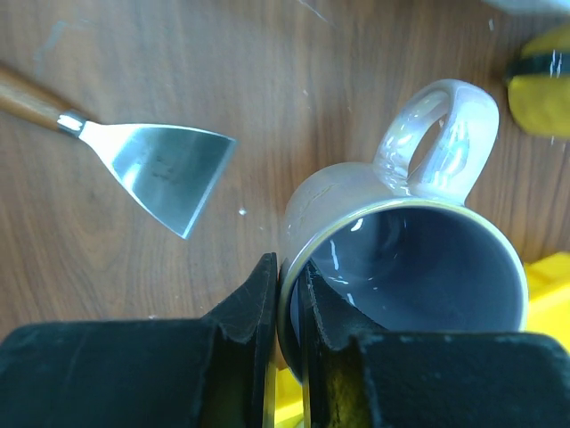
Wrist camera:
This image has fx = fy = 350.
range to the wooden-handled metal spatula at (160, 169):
26.5 cm
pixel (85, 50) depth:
24.1 cm
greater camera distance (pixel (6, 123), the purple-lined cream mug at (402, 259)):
pixel (6, 123)
